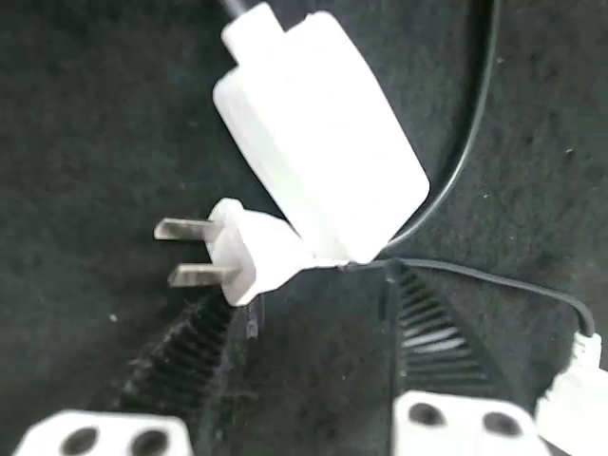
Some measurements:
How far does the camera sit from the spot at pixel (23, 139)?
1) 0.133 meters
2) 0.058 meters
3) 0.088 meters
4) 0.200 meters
3
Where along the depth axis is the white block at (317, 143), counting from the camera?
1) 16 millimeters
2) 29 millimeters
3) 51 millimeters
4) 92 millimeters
4
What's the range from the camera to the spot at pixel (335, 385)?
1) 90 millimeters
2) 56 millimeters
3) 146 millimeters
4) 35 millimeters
3
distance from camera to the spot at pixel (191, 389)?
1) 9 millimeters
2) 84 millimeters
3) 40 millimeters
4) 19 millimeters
2
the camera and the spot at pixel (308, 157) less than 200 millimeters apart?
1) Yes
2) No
1
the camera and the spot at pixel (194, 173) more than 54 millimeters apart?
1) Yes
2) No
1
